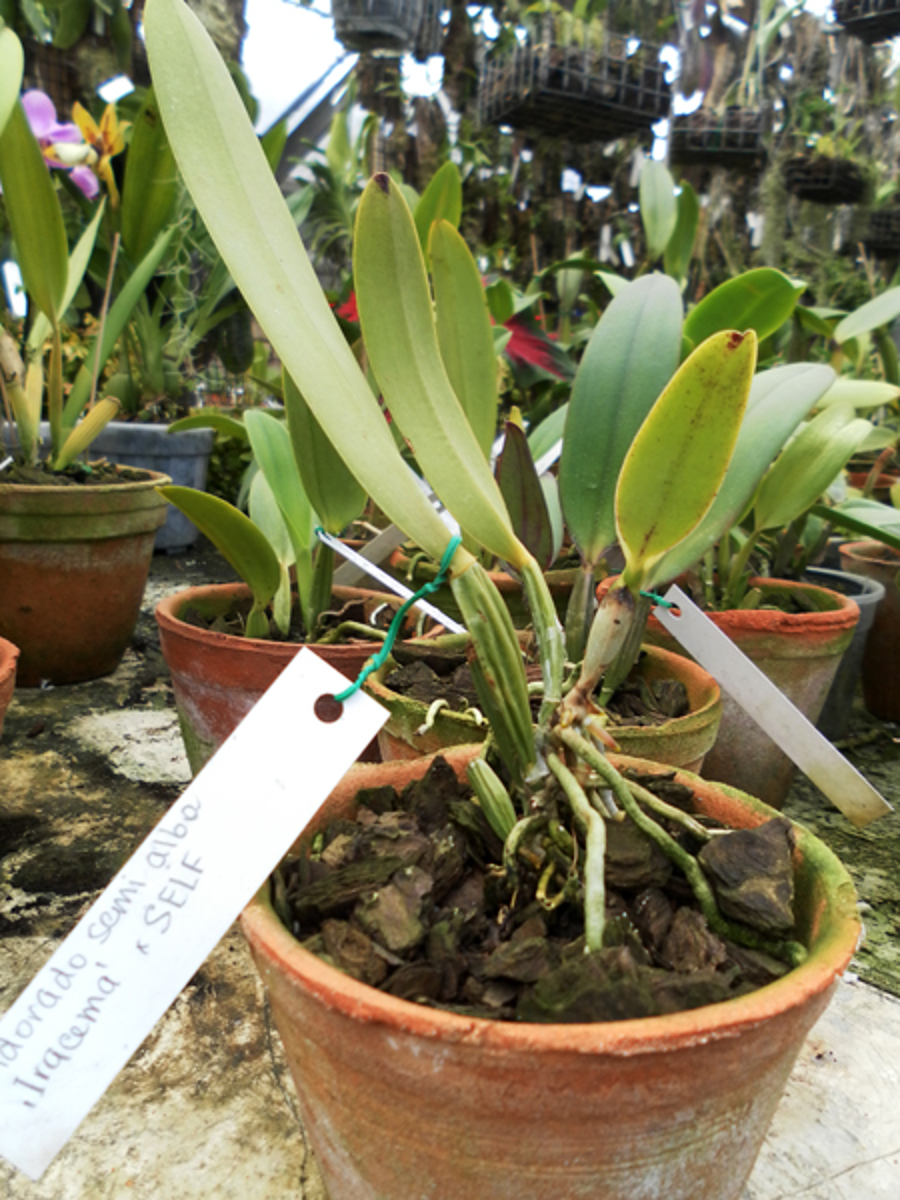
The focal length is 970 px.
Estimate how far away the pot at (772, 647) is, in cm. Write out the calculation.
Edges: (775, 608), (776, 808)
Actual size ≈ 11.5 cm
Apparent size = sqrt((776 - 775)^2 + (808 - 608)^2) = 200 px
Distance = focal length * actual size / apparent size = 970 * 11.5 / 200 = 55.8 cm
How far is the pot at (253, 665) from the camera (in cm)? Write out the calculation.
Edges: (162, 649), (379, 649)
Actual size ≈ 10.7 cm
Apparent size = 379 - 162 = 217 px
Distance = focal length * actual size / apparent size = 970 * 10.7 / 217 = 47.8 cm
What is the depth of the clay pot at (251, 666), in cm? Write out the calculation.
Edges: (160, 646), (379, 646)
Actual size ≈ 10.8 cm
Apparent size = 379 - 160 = 219 px
Distance = focal length * actual size / apparent size = 970 * 10.8 / 219 = 47.8 cm
